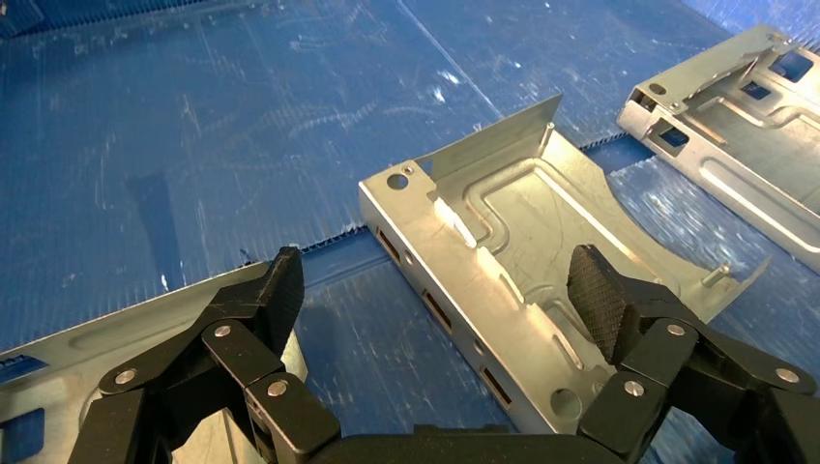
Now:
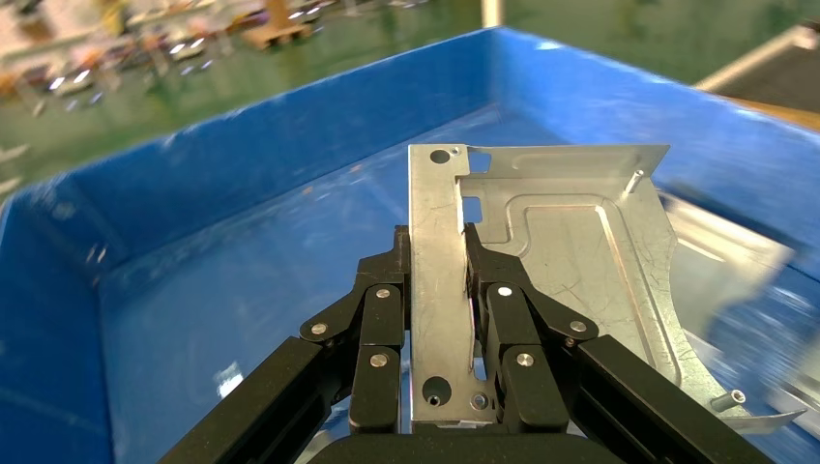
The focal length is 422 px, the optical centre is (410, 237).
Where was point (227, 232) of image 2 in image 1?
[188, 18]
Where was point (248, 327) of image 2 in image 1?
[193, 128]
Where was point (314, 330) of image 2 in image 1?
on the gripper
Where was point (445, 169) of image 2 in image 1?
moved
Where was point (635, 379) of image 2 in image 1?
on the gripper
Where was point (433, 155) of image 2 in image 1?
moved
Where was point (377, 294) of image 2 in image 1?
on the gripper
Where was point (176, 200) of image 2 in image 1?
out of view
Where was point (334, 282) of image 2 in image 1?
[321, 94]
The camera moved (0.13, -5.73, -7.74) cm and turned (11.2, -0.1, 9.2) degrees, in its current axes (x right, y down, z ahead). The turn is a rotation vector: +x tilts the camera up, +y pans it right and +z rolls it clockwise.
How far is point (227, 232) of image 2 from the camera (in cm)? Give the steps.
Match in image 1: (188, 18)
Lens distortion: small
Without the rotation = (188, 18) rotated by (-11.2, 0.1, -9.2) degrees = (180, 148)
Disparity in y = 148 − 232 = -84 px
Pixels from centre = 148 − 237 = -89 px
Depth = (focal length × move down − pixels from centre × move ahead) / disparity = (422 × (-5.73) − (-89) × (-7.74)) / (-84) = (-2418.06 − 688.86) / (-84) = -3106.92 / (-84) = 37.0 cm
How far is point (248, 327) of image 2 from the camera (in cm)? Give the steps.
Match in image 1: (193, 128)
Lens distortion: small
Without the rotation = (193, 128) rotated by (-11.2, 0.1, -9.2) degrees = (191, 247)
Disparity in y = 247 − 327 = -80 px
Pixels from centre = 247 − 237 = 10 px
Depth = (focal length × move down − pixels from centre × move ahead) / disparity = (422 × (-5.73) − 10 × (-7.74)) / (-80) = (-2418.06 − (-77.4)) / (-80) = -2340.66 / (-80) = 29.3 cm
